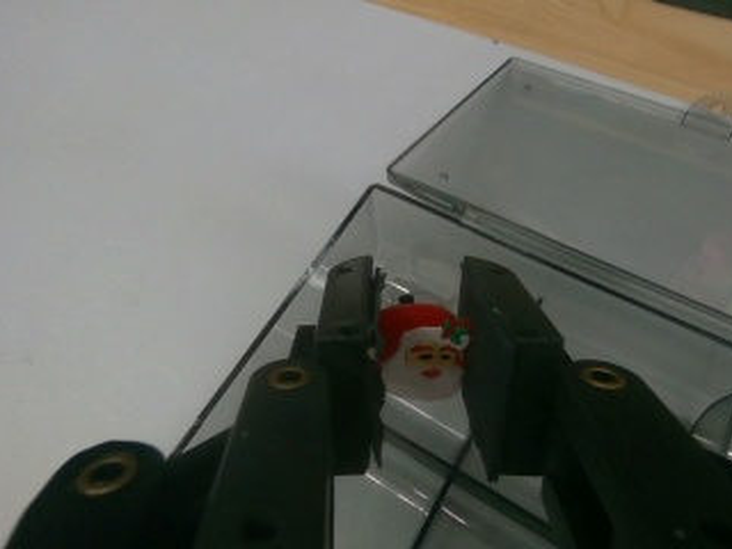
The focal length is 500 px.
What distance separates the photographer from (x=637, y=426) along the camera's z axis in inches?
2.39

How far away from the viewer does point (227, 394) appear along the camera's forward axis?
17.7 cm

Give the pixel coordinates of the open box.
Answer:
(296,353)

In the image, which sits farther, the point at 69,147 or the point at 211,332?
the point at 69,147

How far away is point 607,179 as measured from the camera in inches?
8.21

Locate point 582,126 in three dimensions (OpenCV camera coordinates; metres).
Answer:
(0.097, -0.067, 0.223)

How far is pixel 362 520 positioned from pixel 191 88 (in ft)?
0.719

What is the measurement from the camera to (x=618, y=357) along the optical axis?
0.172 metres

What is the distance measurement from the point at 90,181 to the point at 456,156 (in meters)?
0.169

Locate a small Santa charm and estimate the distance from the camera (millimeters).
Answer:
(426,353), 92 millimeters

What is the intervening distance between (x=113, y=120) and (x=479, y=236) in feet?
0.653

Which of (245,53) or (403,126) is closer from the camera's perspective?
(403,126)

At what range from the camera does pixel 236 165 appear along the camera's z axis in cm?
22.8

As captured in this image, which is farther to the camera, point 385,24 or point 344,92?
point 385,24

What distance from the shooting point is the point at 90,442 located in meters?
0.173

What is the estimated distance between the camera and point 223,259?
0.204 meters

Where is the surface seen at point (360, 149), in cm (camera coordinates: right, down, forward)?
(-0.3, -5.7, 22.7)

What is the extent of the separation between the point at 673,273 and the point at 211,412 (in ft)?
0.583

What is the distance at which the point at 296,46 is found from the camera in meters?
0.264
